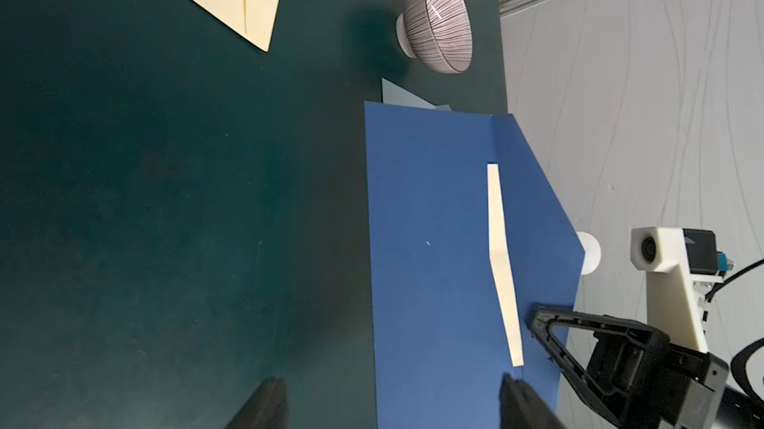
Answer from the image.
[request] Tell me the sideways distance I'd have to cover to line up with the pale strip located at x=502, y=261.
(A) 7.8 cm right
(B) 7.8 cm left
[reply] (A)
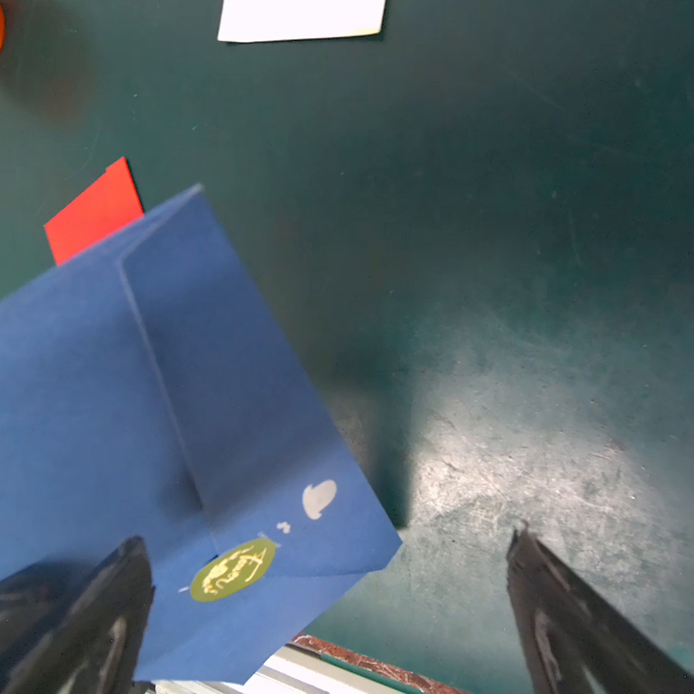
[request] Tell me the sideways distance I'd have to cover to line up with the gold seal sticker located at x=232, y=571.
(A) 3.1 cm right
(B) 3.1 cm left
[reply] (B)
